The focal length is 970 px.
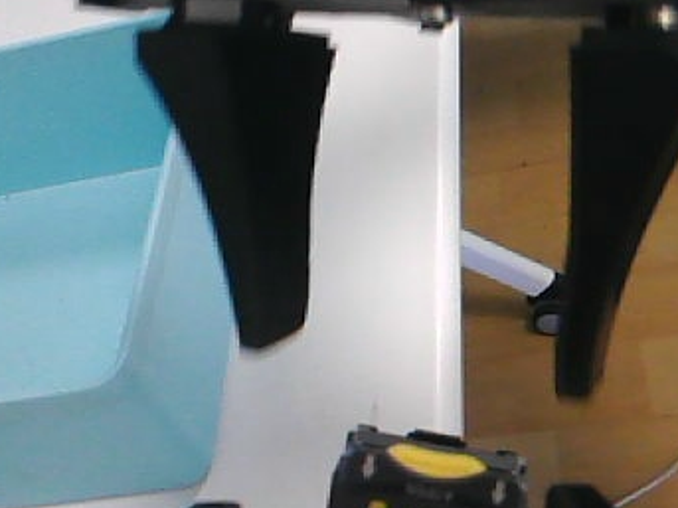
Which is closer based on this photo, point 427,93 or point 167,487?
point 167,487

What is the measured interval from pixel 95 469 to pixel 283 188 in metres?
0.246

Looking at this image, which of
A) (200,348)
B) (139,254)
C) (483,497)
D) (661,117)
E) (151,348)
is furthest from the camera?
(139,254)

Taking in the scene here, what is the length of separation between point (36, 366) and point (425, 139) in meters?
0.231

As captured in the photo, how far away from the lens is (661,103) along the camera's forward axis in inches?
7.19

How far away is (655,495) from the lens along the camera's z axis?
3.987 ft

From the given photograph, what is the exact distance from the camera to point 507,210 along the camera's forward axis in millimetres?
1590

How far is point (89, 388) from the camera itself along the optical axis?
14.51 inches

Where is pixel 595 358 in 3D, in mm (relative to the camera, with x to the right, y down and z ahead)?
(57, 23, 210)

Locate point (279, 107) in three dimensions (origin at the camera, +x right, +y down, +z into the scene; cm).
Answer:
(-1.3, -3.3, 21.8)

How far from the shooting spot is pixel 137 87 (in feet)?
1.911

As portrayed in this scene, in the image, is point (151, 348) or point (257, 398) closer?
point (151, 348)

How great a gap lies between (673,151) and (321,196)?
1.120ft

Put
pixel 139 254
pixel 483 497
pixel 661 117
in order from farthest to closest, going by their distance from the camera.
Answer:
pixel 139 254 > pixel 661 117 > pixel 483 497

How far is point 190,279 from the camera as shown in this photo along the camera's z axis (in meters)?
0.434

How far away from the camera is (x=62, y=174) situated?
0.581m

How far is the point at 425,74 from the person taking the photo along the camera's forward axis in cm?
55.4

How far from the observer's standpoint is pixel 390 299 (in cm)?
46.7

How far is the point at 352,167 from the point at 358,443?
422 millimetres

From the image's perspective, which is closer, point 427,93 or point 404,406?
point 404,406

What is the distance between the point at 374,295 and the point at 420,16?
283 millimetres

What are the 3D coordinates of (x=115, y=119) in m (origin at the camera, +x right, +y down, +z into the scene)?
(-0.132, -0.080, 0.591)

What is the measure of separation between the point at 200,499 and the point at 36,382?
4.51 inches
